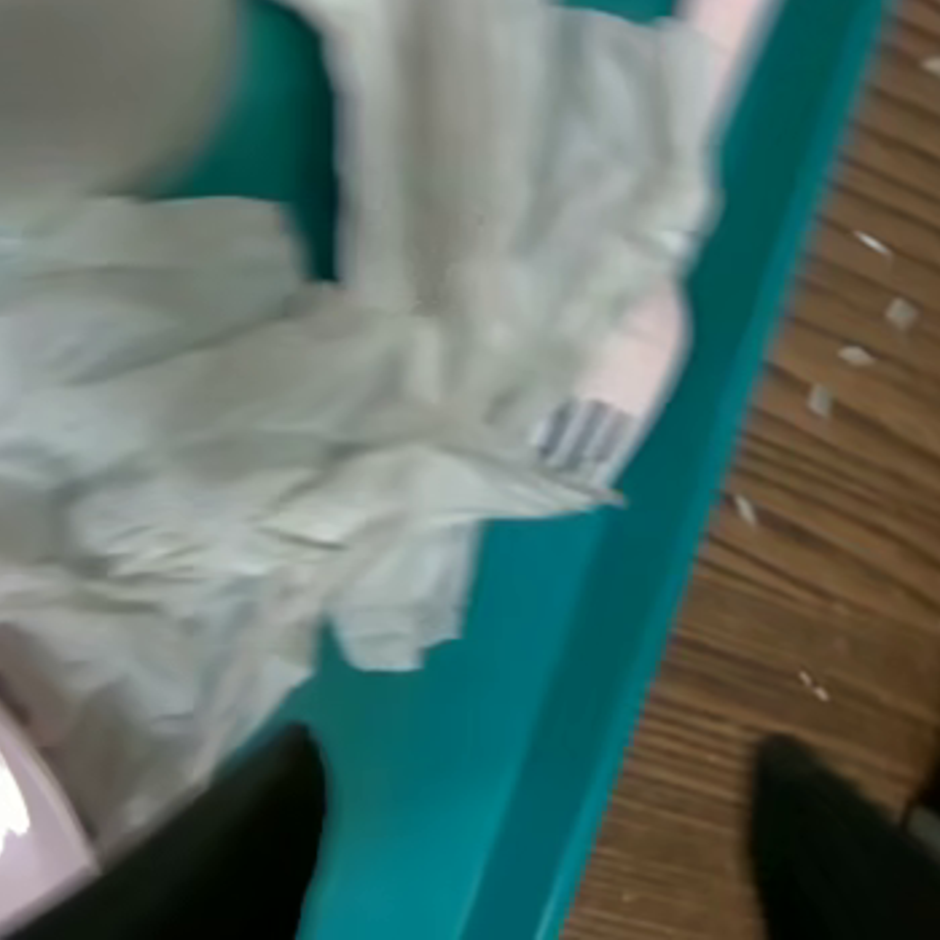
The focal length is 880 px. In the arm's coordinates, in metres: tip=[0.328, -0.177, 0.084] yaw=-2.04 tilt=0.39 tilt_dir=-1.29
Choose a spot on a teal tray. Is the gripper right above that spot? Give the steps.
Teal tray: at (474, 747)
Spot straight below the gripper: (428, 574)
Offset right in the picture: about 0.013 m
Offset up in the picture: about -0.048 m
Picture right, in the arm's axes = (cos(yaw), sin(yaw)) = (cos(-2.04), sin(-2.04)) = (-0.452, -0.892)
Picture up, in the arm's axes = (-sin(yaw), cos(yaw)) = (0.892, -0.452)
Move = offset right * picture right + offset up * picture up = 0.013 * (-0.452, -0.892) + (-0.048) * (0.892, -0.452) = (-0.049, 0.010) m
New position = tip + move = (0.328, -0.177) + (-0.049, 0.010) = (0.279, -0.167) m
Length of the move = sqrt((-0.049)^2 + 0.010^2) = 0.050 m
Lined up (within 0.02 m)? 0.050 >= 0.02, so no
